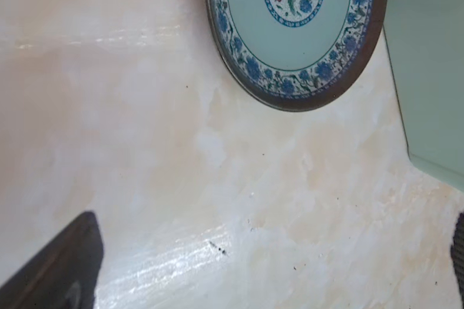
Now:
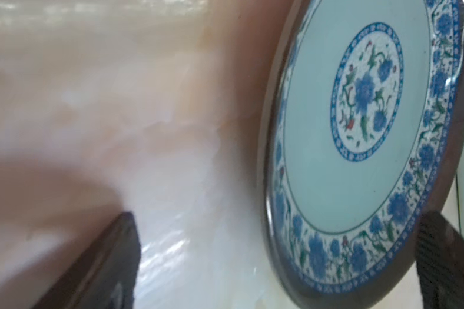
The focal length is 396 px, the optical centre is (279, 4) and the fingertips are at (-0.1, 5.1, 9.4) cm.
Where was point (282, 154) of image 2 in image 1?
out of view
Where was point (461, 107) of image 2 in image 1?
[377, 11]
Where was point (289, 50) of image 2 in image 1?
out of view
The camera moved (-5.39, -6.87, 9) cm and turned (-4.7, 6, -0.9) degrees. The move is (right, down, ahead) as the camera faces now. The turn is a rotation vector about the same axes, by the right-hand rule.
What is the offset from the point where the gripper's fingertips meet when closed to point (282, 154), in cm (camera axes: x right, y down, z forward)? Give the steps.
Match in image 1: out of view, so can't triangulate
Depth ≈ 12.7 cm
Right of the camera ≈ 0.1 cm
Down from the camera ≈ 4.5 cm
Offset = (right, down, depth) - fingertips = (0.1, 4.5, 12.7) - (-0.1, 5.1, 9.4) = (0.2, -0.6, 3.3) cm
Would closing now pinch that exact spot? no
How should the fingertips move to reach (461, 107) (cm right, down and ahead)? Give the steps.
Match in image 1: (377, 11)
Lens distortion: small
Corrected for the turn = (377, 11) rotated by (4.7, -6, 0.9) degrees = (334, -20)
Parallax in x = 334 - 461 = -127 px
Pixels from centre = 334 - 279 = 55 px
Depth = (focal length × move right - pixels from centre × move ahead) / parallax = (396 × (-5.39) - 55 × 9) / (-127) = (-2134.44 - 495) / (-127) = -2629.44 / (-127) = 20.7 cm
Right of the camera ≈ 9.5 cm
Down from the camera ≈ 5.0 cm
Offset = (right, down, depth) - fingertips = (9.5, 5.0, 20.7) - (-0.1, 5.1, 9.4) = (9.6, -0.1, 11.3) cm
Would closing now pinch that exact spot? no
